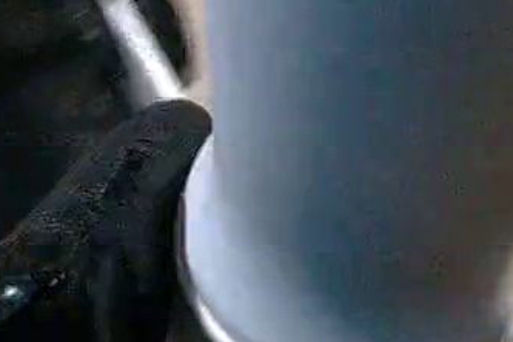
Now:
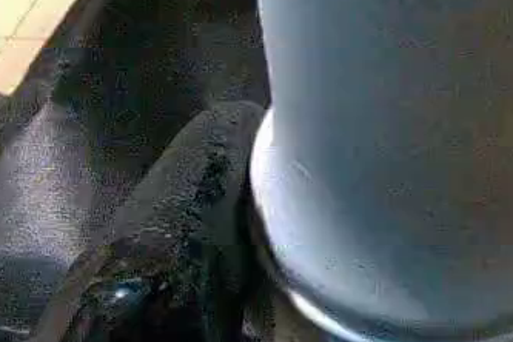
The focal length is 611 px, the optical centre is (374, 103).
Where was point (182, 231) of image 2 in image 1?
on the gripper
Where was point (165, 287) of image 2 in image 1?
on the gripper
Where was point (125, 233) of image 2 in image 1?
on the gripper
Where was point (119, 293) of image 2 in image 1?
on the gripper
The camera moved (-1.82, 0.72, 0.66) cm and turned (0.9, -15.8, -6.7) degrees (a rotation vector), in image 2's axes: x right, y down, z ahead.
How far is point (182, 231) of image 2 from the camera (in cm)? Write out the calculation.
Same point in image 1: it moves with the camera, so can't triangulate
Estimated depth ≈ 6.8 cm
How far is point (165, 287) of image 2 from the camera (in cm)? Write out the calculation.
Same point in image 1: it moves with the camera, so can't triangulate
Estimated depth ≈ 6.2 cm
